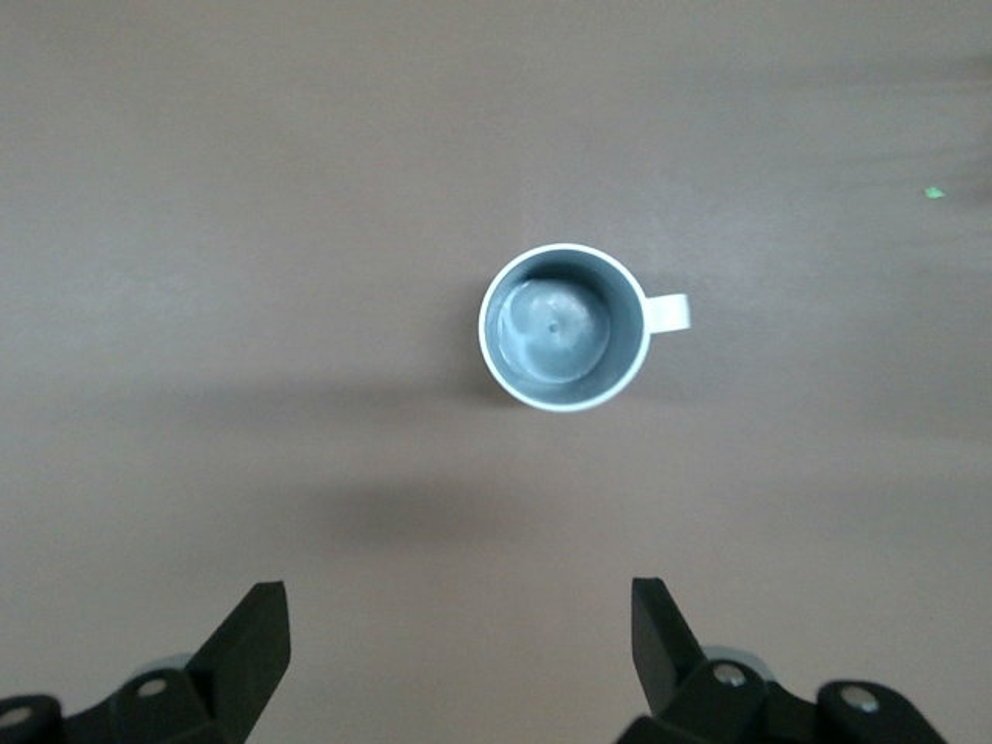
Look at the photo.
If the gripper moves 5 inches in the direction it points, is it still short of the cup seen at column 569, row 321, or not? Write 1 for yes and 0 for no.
1
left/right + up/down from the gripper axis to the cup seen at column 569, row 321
The sideways and vertical offset from the gripper's axis to the cup seen at column 569, row 321 is 5.6 centimetres to the right and 6.8 centimetres up.
